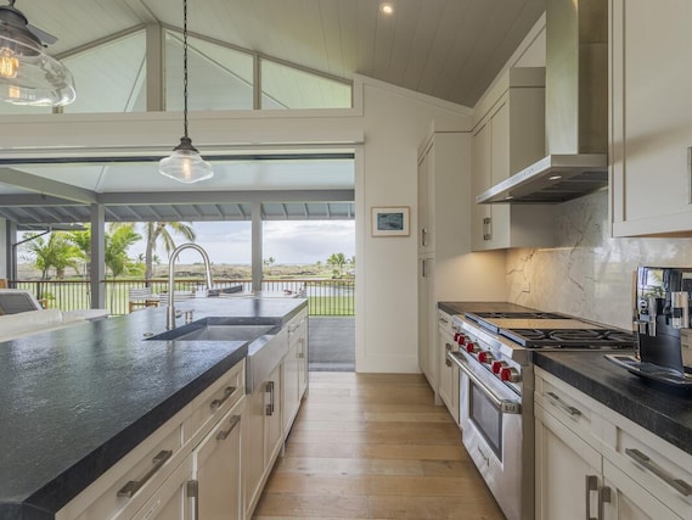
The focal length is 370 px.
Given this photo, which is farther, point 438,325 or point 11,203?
point 11,203

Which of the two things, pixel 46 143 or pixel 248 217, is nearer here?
pixel 46 143

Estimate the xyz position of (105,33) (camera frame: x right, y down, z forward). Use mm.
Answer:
(-2776, -2606, 4310)

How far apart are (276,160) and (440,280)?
2.62m

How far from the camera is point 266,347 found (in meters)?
1.83

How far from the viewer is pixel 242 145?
4122 millimetres

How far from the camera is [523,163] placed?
2.22m

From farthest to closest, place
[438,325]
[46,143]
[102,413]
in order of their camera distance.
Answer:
[46,143], [438,325], [102,413]

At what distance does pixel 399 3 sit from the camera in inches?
110

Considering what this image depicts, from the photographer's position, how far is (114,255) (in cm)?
856

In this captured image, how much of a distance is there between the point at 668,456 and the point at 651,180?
0.85 meters

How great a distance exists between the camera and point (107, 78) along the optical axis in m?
4.33

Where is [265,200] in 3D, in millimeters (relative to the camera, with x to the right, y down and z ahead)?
(-1260, -934, 5850)

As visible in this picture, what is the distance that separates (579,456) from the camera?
119cm

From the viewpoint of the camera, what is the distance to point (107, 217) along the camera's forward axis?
27.4 ft

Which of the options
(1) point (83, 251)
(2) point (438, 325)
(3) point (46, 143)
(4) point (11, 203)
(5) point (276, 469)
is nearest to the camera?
(5) point (276, 469)

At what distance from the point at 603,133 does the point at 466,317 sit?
1168 mm

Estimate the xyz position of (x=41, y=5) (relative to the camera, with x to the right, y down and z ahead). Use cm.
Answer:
(-298, -249, 367)

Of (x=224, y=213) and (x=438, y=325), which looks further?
(x=224, y=213)

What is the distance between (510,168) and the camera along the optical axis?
7.32 feet

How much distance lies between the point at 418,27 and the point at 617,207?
2339mm

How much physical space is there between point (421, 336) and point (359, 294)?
31.7 inches

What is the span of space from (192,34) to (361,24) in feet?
7.64
